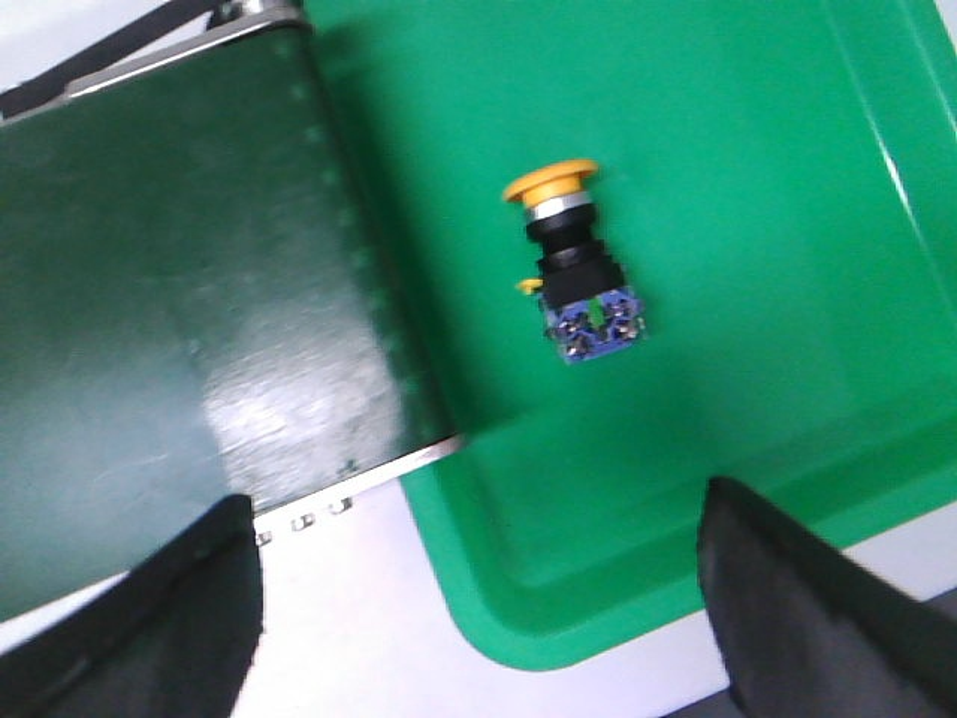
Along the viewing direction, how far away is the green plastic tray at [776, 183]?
31.7 centimeters
